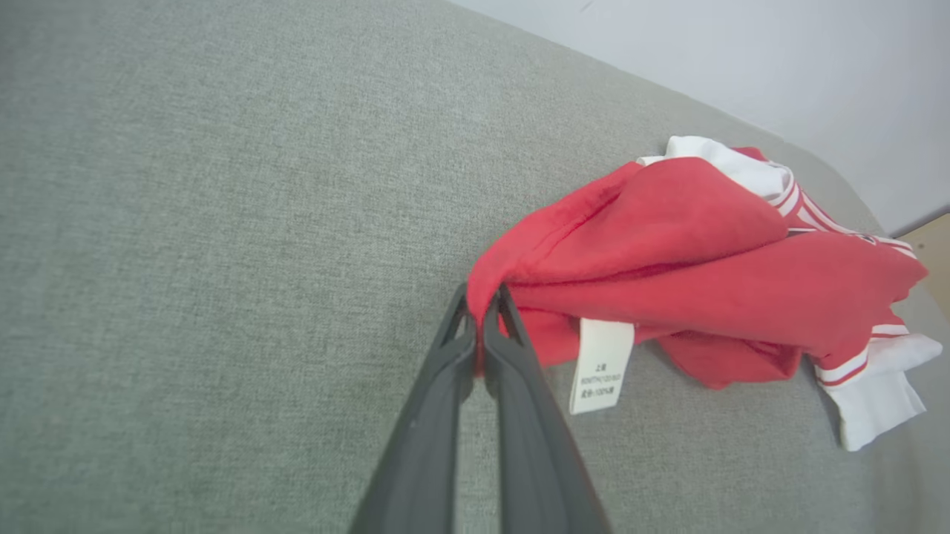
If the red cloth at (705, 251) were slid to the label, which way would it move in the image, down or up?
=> Down.
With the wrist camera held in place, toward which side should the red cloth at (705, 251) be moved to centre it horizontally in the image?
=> Left.
